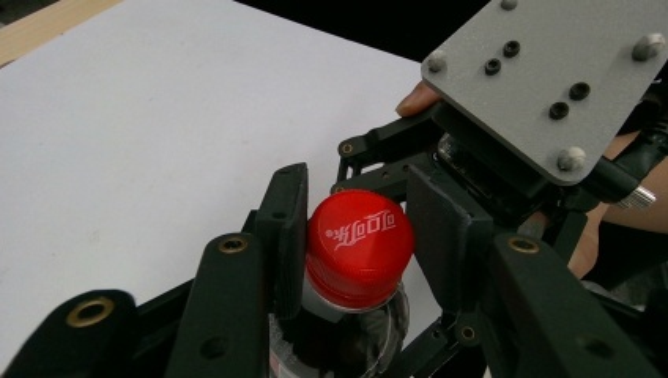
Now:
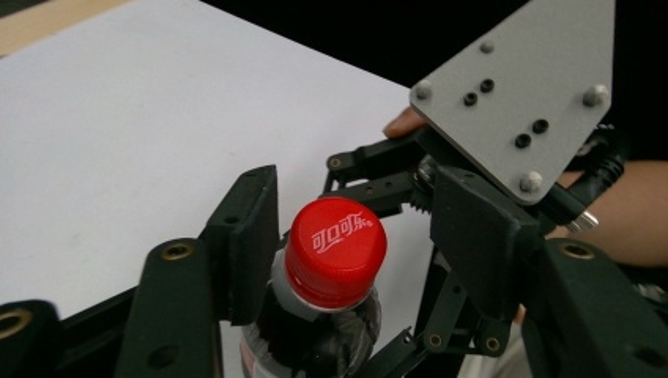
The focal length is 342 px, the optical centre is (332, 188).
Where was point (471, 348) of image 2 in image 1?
moved
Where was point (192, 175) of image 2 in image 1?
[206, 166]
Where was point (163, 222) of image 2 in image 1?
[180, 215]
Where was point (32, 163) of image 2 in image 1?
[49, 163]
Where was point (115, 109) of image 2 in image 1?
[126, 105]
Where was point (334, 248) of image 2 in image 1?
moved
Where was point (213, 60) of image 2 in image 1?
[220, 49]
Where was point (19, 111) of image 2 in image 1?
[34, 112]
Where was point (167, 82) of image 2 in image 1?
[175, 74]
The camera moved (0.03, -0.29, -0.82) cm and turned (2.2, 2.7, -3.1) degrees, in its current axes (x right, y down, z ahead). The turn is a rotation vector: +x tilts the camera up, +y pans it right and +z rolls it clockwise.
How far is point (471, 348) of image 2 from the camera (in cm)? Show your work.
In image 1: it moved, so can't triangulate
Estimated depth ≈ 14.6 cm
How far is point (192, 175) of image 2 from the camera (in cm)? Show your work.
In image 1: (206, 166)
Lens distortion: small
Corrected for the turn = (206, 166) rotated by (-2.2, -2.7, 3.1) degrees = (189, 172)
Disparity in x = 189 - 192 = -3 px, too small to triangulate
Estimated depth ≈ 32.5 cm
